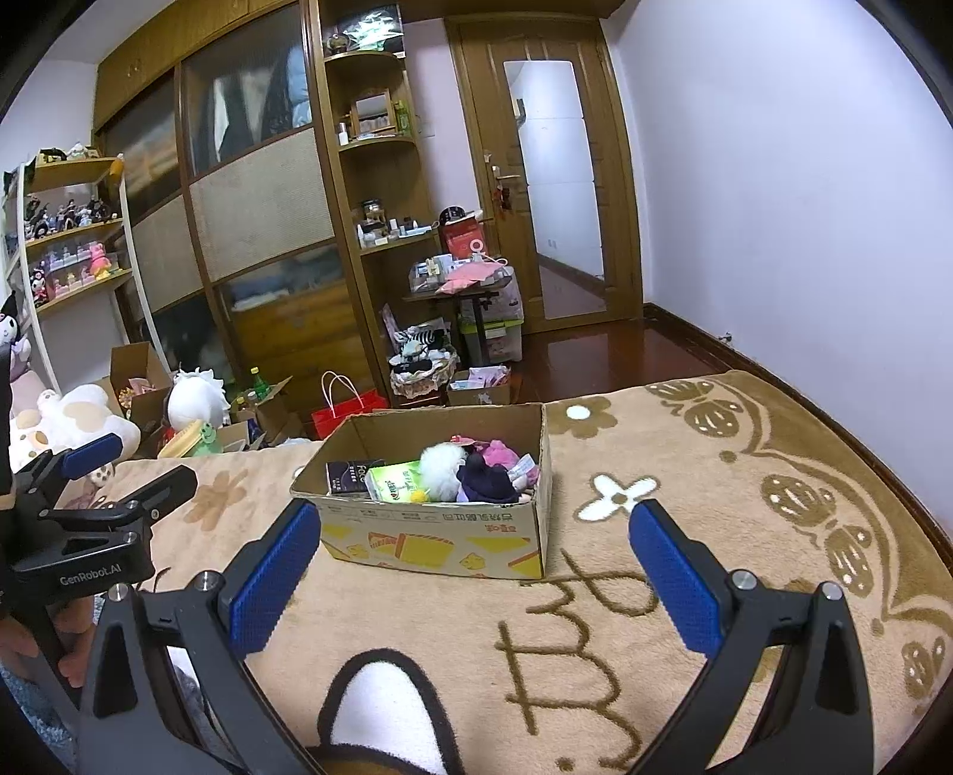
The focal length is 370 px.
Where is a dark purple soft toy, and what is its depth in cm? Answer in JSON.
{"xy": [486, 480], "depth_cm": 26.7}
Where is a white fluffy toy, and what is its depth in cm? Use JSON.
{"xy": [441, 468], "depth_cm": 32.1}
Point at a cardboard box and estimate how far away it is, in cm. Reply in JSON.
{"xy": [429, 537], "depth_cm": 30.3}
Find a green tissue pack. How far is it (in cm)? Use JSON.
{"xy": [396, 483], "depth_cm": 32.8}
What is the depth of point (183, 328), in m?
1.40
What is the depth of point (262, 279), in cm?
137.0
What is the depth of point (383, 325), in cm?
149.6
